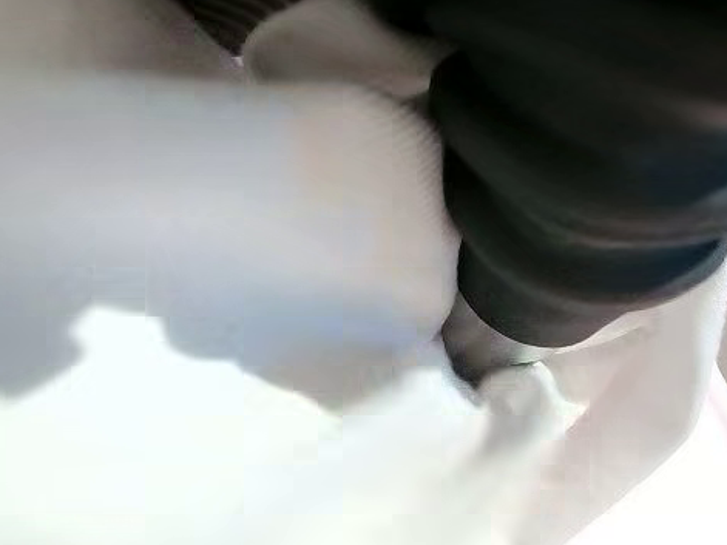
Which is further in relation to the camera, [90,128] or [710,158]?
[90,128]

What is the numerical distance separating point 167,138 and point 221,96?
0.035 ft

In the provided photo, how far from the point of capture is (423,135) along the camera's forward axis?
80 mm

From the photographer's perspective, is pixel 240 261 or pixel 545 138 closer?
pixel 545 138

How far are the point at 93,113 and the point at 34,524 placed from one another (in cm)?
7.3

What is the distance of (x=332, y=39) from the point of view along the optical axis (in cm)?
7.3

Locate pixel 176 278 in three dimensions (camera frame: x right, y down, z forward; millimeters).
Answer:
(-31, 1, 80)

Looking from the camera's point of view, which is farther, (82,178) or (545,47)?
(82,178)

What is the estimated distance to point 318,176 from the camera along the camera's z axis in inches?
3.17

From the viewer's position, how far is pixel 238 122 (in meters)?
0.078

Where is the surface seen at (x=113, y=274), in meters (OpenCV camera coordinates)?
(-0.041, 0.000, 0.078)

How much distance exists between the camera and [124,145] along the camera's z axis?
74 mm

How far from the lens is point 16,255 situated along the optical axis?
0.239 ft

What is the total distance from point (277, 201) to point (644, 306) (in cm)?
6.0

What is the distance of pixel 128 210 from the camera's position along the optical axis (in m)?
0.076

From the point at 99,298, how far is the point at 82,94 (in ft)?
0.101

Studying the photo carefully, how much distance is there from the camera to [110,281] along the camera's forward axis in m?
0.078

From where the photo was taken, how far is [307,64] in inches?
3.05

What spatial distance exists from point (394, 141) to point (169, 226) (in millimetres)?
39

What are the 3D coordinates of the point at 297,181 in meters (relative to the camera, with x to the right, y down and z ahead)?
(-0.011, -0.015, 0.081)
